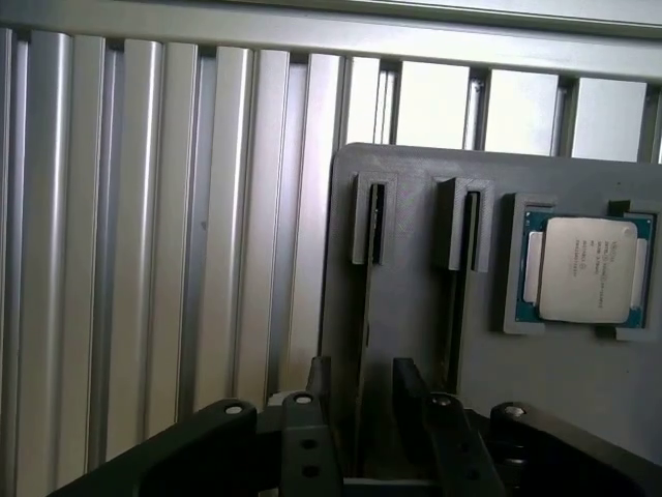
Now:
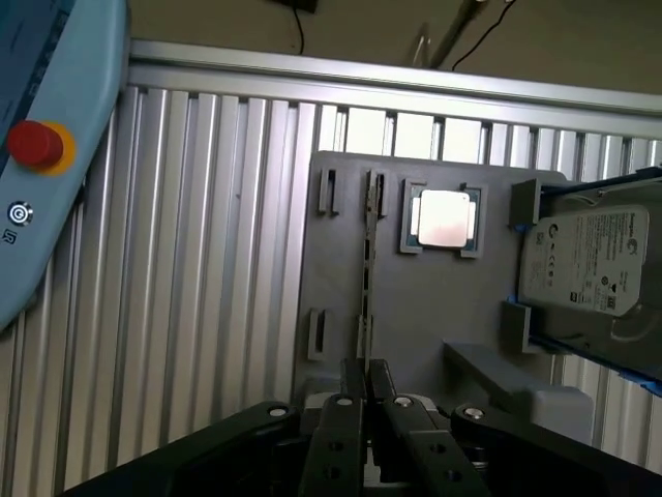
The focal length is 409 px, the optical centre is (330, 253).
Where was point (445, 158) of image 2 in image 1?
[577, 153]
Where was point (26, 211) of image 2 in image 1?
out of view
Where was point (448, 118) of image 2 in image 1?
[585, 78]
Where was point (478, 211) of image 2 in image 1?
[650, 256]
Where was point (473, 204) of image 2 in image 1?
[642, 243]
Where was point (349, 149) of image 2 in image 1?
[402, 139]
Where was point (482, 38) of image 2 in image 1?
out of view
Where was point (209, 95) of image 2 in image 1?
[144, 42]
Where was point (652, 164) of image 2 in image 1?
out of view
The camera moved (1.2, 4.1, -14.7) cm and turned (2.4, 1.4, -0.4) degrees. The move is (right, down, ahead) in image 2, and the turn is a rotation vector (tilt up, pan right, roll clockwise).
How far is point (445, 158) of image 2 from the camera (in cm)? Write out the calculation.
In image 1: (577, 153)
Lens distortion: small
With the camera's turn undone = (577, 153) rotated by (-2.4, -1.4, 0.4) degrees = (562, 174)
Parallax in x = 562 - 445 = 117 px
Pixels from centre = 562 - 330 = 232 px
Depth = (focal length × move right - pixels from centre × move ahead) / parallax = (409 × 1.2 - 232 × (-14.7)) / 117 = (490.8 - (-3410.4)) / 117 = 3901.2 / 117 = 33.3 cm
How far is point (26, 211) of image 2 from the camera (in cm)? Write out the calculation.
In image 1: out of view, so can't triangulate
Estimated depth ≈ 27.9 cm
